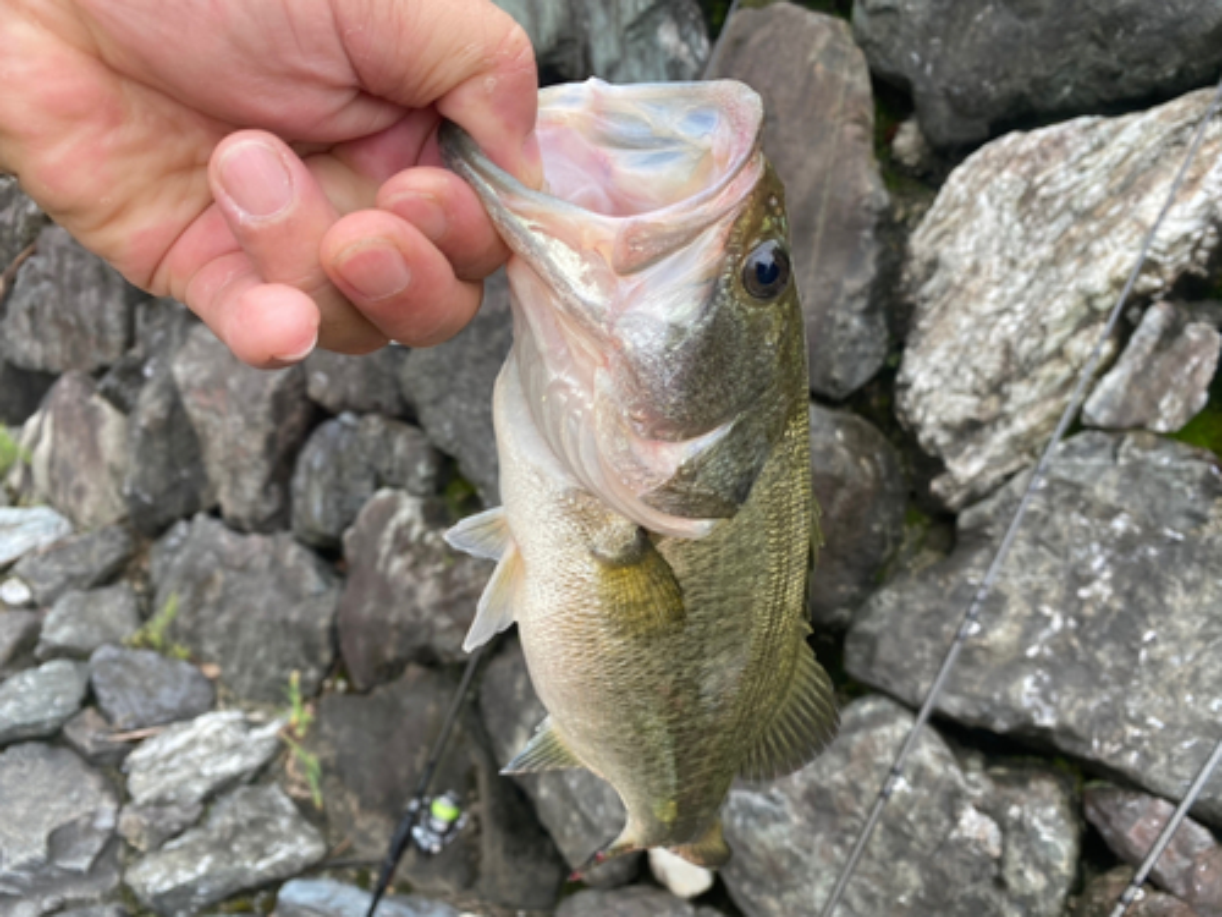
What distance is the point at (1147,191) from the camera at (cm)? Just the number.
38
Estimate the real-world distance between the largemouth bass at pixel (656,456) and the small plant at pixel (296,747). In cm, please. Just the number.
40
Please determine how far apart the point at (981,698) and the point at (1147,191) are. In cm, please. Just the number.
19
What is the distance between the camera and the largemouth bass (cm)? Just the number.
29
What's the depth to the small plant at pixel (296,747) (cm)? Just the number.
61
